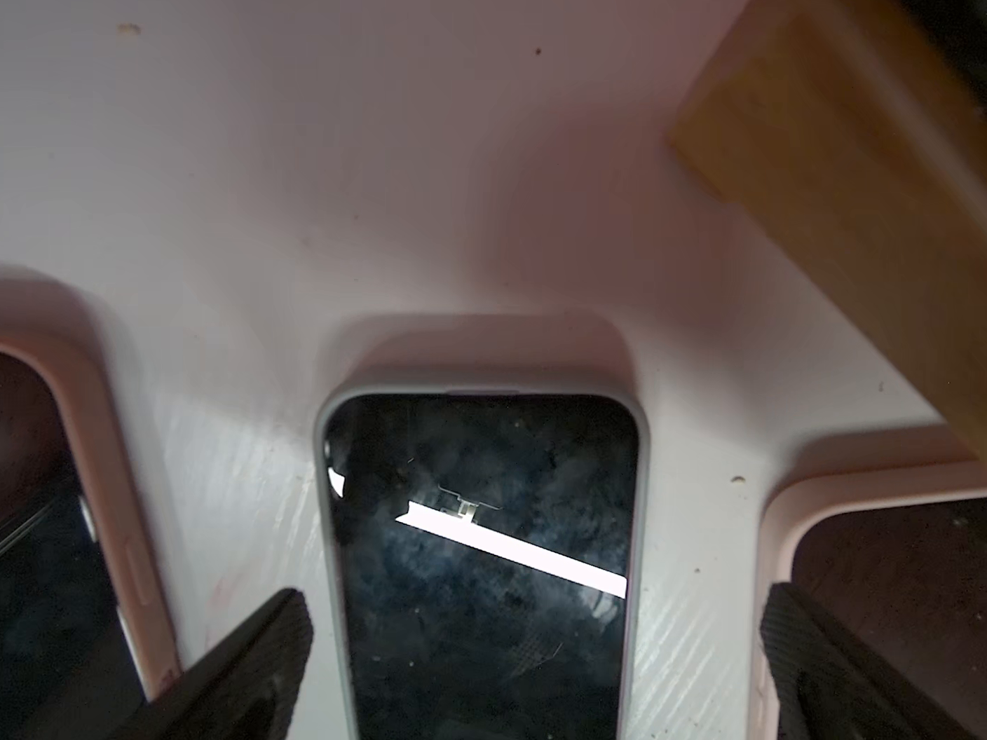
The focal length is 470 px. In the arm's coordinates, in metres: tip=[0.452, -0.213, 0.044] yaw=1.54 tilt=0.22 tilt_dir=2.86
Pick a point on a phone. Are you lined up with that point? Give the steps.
Phone: pixel (483, 488)
Spot straight below the gripper: (532, 527)
Offset right in the picture ≈ -0.011 m
Offset up in the picture ≈ 0.011 m
Picture right, in the arm's axes = (cos(yaw), sin(yaw)) = (cos(1.54), sin(1.54)) = (0.031, 1.000)
Picture up, in the arm's axes = (-sin(yaw), cos(yaw)) = (-1.000, 0.031)
Move = offset right × picture right + offset up × picture up = -0.011 × (0.031, 1.000) + 0.011 × (-1.000, 0.031) = (-0.011, -0.011) m
Goal = tip + move = (0.452, -0.213) + (-0.011, -0.011) = (0.441, -0.224) m
Length of the move = √((-0.011)² + (-0.011)²) = 0.016 m
Lined up (within 0.02 m)? 0.016 < 0.02, so yes
